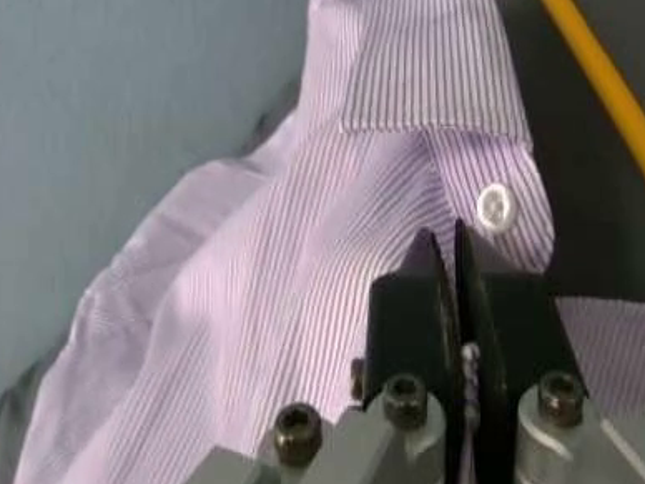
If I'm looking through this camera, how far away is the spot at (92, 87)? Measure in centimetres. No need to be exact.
Around 47cm.
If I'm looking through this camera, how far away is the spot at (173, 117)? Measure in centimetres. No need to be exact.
Around 50cm.
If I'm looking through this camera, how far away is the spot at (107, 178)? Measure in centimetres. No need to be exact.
Around 53cm.
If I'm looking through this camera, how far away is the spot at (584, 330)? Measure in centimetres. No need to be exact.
Around 13cm.
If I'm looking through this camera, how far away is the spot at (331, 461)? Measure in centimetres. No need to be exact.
Around 8cm.
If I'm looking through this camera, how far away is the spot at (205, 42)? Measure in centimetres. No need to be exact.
Around 46cm.
